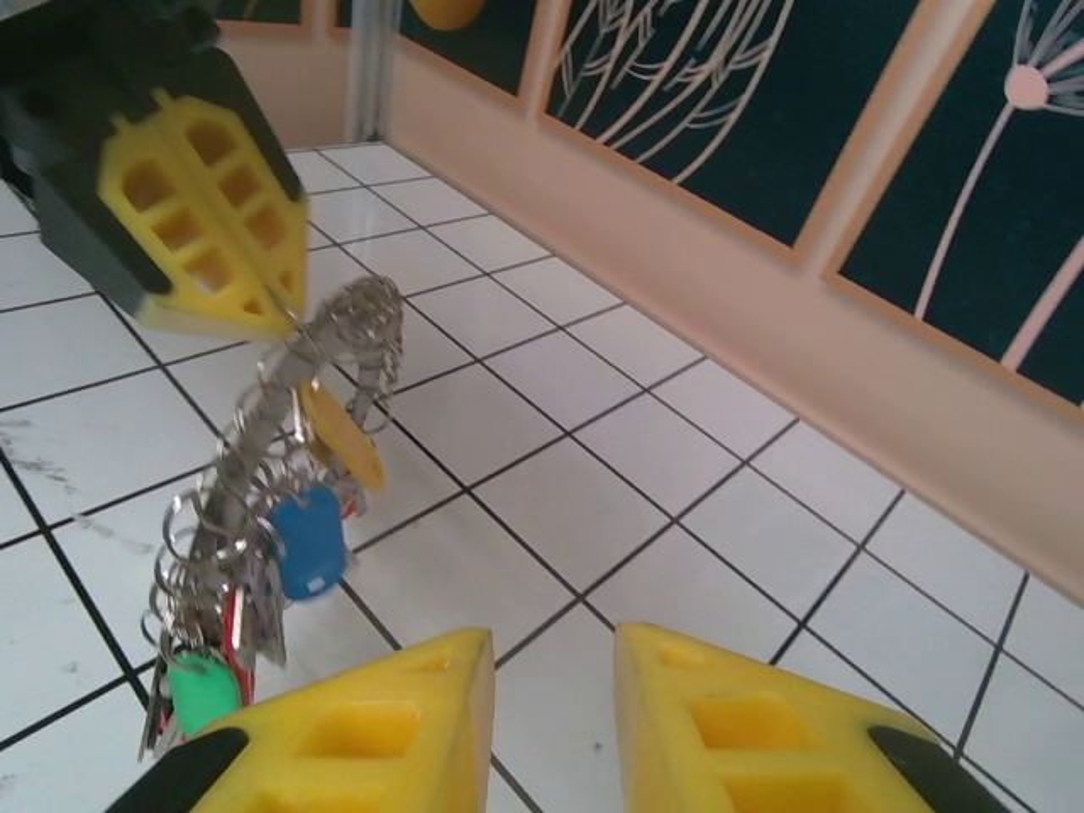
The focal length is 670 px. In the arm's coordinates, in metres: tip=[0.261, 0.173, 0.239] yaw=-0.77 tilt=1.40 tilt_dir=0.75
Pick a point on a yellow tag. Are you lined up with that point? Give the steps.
Yellow tag: at (344, 437)
Spot straight below the gripper: below the image
Offset right in the image ≈ -0.050 m
Offset up in the image ≈ 0.106 m
Image right, in the arm's axes = (cos(yaw), sin(yaw)) = (cos(-0.77), sin(-0.77)) = (0.718, -0.696)
Image up, in the arm's axes = (-sin(yaw), cos(yaw)) = (0.696, 0.718)
Move = offset right × image right + offset up × image up = -0.050 × (0.718, -0.696) + 0.106 × (0.696, 0.718) = (0.038, 0.111) m
Target = tip + move = (0.261, 0.173) + (0.038, 0.111) = (0.299, 0.284) m
Distance to move = √(0.038² + 0.111²) = 0.117 m
Lined up (within 0.02 m)? 0.117 ≥ 0.02, so no
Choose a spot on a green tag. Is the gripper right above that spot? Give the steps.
Green tag: at (200, 691)
Spot straight below the gripper: below the image
Offset right in the image ≈ -0.076 m
Offset up in the image ≈ 0.053 m
Image right, in the arm's axes = (cos(yaw), sin(yaw)) = (cos(-0.77), sin(-0.77)) = (0.718, -0.696)
Image up, in the arm's axes = (-sin(yaw), cos(yaw)) = (0.696, 0.718)
Move = offset right × image right + offset up × image up = -0.076 × (0.718, -0.696) + 0.053 × (0.696, 0.718) = (-0.018, 0.091) m
Target = tip + move = (0.261, 0.173) + (-0.018, 0.091) = (0.243, 0.264) m
Distance to move = √((-0.018)² + 0.091²) = 0.093 m
Lined up (within 0.02 m)? 0.093 ≥ 0.02, so no
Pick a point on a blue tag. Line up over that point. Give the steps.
Blue tag: at (310, 542)
Spot straight below the gripper: below the image
Offset right in the image ≈ -0.054 m
Offset up in the image ≈ 0.089 m
Image right, in the arm's axes = (cos(yaw), sin(yaw)) = (cos(-0.77), sin(-0.77)) = (0.718, -0.696)
Image up, in the arm's axes = (-sin(yaw), cos(yaw)) = (0.696, 0.718)
Move = offset right × image right + offset up × image up = -0.054 × (0.718, -0.696) + 0.089 × (0.696, 0.718) = (0.023, 0.101) m
Target = tip + move = (0.261, 0.173) + (0.023, 0.101) = (0.284, 0.274) m
Distance to move = √(0.023² + 0.101²) = 0.104 m
Lined up to begin with (within 0.02 m)? 0.104 ≥ 0.02, so no
